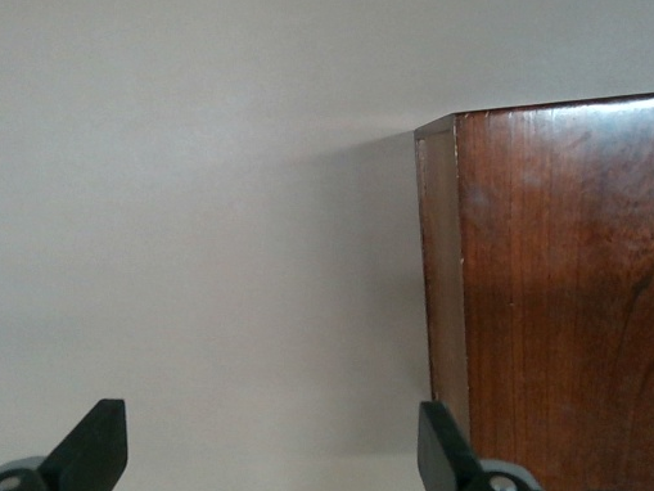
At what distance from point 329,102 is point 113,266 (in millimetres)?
339

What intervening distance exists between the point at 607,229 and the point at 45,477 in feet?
1.296

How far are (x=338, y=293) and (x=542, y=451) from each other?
0.923 feet

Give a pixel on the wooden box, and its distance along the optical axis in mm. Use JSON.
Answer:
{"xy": [582, 312], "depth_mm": 396}

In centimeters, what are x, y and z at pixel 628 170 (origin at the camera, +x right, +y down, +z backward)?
(22.4, -5.6, -37.8)

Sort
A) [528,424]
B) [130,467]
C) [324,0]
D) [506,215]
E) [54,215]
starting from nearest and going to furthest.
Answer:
[506,215], [528,424], [324,0], [54,215], [130,467]

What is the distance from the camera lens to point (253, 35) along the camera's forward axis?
1.872 feet

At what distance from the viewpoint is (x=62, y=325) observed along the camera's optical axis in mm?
637

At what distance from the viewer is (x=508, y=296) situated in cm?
39.6

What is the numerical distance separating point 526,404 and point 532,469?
2.31 inches

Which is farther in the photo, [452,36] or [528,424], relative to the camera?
[452,36]

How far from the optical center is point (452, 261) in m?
0.423

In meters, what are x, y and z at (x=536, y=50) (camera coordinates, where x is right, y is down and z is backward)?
(0.235, -0.219, -0.565)

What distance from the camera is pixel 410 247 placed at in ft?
1.986

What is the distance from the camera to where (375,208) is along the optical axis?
0.599 meters

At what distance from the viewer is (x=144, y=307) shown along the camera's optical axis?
62.9 centimetres

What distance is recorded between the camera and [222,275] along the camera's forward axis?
2.032 ft

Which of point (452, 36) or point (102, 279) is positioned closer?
point (452, 36)
